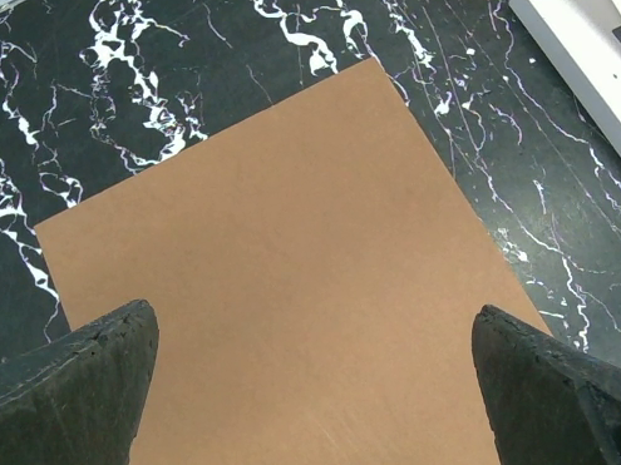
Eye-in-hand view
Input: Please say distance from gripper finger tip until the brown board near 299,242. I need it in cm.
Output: 25.5 centimeters.
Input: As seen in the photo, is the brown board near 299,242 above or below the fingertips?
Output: Above.
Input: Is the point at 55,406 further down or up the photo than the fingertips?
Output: Down.
